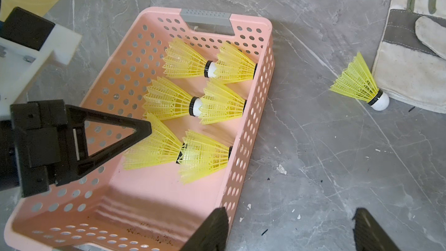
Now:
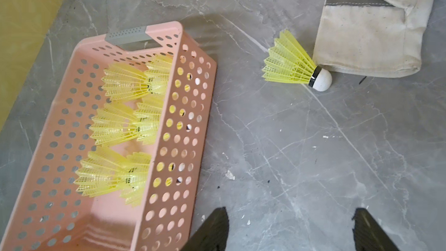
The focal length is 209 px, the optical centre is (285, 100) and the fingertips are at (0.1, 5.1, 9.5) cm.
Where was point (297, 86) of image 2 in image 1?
[353, 102]
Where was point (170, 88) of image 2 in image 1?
[257, 75]
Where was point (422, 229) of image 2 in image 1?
out of view
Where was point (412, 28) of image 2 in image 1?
out of view
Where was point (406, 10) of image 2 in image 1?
out of view
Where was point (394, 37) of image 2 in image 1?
[441, 81]
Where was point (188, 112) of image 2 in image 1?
[257, 101]
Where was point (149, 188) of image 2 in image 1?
[232, 166]
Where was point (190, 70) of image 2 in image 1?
[265, 64]
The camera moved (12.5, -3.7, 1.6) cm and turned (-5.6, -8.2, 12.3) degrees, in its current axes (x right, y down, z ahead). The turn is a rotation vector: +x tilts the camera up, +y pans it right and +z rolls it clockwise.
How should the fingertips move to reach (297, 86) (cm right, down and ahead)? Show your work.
In image 1: (353, 102)
Lens distortion: small
Corrected for the turn = (353, 102) rotated by (5.6, 8.2, -12.3) degrees = (385, 62)
Parallax in x = 385 − 297 = 88 px
Pixels from centre = 385 − 285 = 100 px
Depth = (focal length × move right − pixels from centre × move ahead) / parallax = (209 × 12.5 − 100 × 1.6) / 88 = (2612.5 − 160) / 88 = 2452.5 / 88 = 27.9 cm
Right of the camera ≈ 1.6 cm
Down from the camera ≈ -1.7 cm
Offset = (right, down, depth) − fingertips = (1.6, -1.7, 27.9) − (0.1, 5.1, 9.5) = (1.5, -6.8, 18.4) cm
If I closed now, would that point be between the fingertips? no
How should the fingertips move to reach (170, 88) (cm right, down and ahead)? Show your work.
In image 1: (257, 75)
Lens distortion: small
Corrected for the turn = (257, 75) rotated by (5.6, 8.2, -12.3) degrees = (280, 58)
Parallax in x = 280 − 170 = 110 px
Pixels from centre = 280 − 285 = -5 px
Depth = (focal length × move right − pixels from centre × move ahead) / parallax = (209 × 12.5 − (-5) × 1.6) / 110 = (2612.5 − (-8)) / 110 = 2620.5 / 110 = 23.8 cm
Right of the camera = (x − centre x) × depth / focal length = (170 − 285) × 23.8 / 209 = -13.1 cm
Down from the camera = (y − centre y) × depth / focal length = (88 − 100) × 23.8 / 209 = -1.4 cm
Offset = (right, down, depth) − fingertips = (-13.1, -1.4, 23.8) − (0.1, 5.1, 9.5) = (-13.2, -6.5, 14.3) cm
If I closed now, would that point be between the fingertips? no
